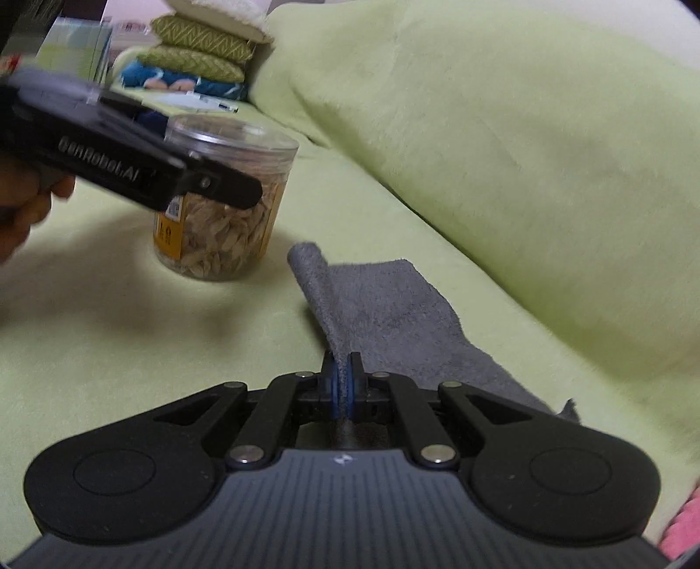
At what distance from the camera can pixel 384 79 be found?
1.759 ft

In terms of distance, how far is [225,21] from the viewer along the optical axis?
0.709 metres

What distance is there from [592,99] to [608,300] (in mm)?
228

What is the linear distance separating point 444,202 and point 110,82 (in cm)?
121.7

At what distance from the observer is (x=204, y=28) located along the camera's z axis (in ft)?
2.355

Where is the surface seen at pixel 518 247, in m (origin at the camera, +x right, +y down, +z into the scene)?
(0.206, -0.037, 0.340)

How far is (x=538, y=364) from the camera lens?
0.798 ft

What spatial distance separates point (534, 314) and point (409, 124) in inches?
13.74

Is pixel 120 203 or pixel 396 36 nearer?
pixel 120 203

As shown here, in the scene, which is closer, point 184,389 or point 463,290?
point 184,389

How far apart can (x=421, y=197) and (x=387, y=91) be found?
23.2cm

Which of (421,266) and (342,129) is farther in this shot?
(342,129)

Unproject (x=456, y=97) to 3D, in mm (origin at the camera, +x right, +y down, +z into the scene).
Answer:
(168, -265, 404)

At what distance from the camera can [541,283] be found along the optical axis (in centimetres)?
31.9

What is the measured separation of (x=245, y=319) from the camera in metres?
0.175

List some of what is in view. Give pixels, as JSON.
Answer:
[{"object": "grey cloth", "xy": [384, 301]}]

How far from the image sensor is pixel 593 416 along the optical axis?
20.2cm

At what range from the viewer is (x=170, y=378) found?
126mm
